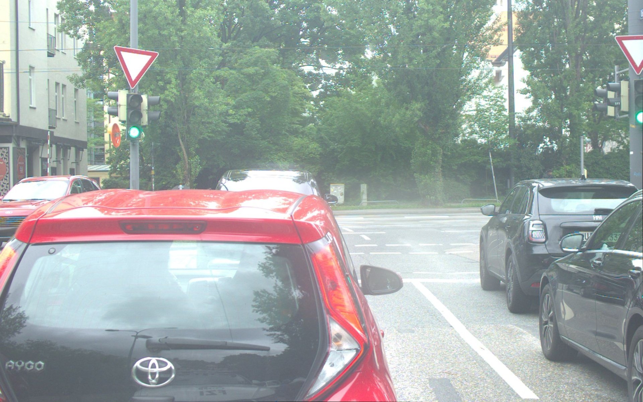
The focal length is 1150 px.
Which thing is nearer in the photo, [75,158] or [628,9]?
[628,9]

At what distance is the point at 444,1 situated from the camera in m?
47.2

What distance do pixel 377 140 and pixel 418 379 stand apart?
51.2 metres

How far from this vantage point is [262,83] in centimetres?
6062

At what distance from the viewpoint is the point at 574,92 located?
58.8 m

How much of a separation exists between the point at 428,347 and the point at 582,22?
51.4m

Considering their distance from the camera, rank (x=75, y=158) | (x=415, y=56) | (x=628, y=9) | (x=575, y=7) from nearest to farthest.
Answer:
(x=415, y=56) → (x=628, y=9) → (x=575, y=7) → (x=75, y=158)

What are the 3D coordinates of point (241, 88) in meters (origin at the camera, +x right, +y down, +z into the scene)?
(-4.09, -5.65, 60.07)

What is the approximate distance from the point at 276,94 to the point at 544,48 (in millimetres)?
14071

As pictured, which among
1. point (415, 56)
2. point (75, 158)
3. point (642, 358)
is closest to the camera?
point (642, 358)

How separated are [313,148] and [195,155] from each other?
28.6ft

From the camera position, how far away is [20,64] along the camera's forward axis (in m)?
59.3

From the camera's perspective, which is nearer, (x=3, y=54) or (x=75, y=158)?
(x=3, y=54)

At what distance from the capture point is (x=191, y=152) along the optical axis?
194 ft

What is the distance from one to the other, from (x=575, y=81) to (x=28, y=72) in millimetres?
28386

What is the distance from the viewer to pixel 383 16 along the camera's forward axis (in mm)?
52242

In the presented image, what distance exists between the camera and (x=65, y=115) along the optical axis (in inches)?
2832

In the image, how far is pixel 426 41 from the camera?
5174 cm

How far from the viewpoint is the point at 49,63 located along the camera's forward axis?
64.4 m

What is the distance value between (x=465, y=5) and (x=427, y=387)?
43394 millimetres

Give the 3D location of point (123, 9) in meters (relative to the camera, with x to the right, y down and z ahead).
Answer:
(-8.88, -8.44, 51.90)

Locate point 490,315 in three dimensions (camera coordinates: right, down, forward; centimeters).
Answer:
(192, 132, 1285)

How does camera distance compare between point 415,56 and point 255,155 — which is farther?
point 255,155
